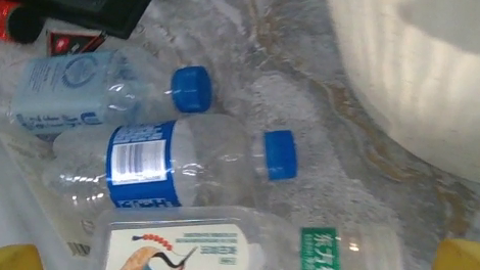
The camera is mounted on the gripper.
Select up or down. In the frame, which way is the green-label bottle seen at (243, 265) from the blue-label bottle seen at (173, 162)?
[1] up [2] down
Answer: 2
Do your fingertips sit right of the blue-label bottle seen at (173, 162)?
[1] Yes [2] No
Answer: 1
